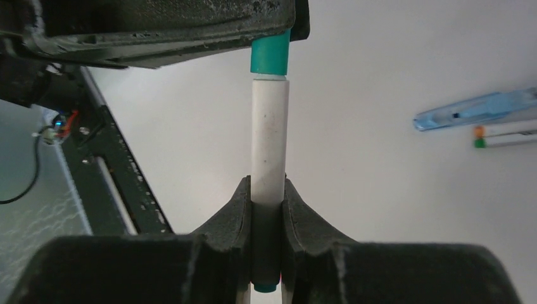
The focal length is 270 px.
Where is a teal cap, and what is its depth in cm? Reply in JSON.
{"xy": [269, 61], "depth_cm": 9.6}
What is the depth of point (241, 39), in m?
0.093
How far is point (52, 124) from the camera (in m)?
0.517
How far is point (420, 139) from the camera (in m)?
0.297
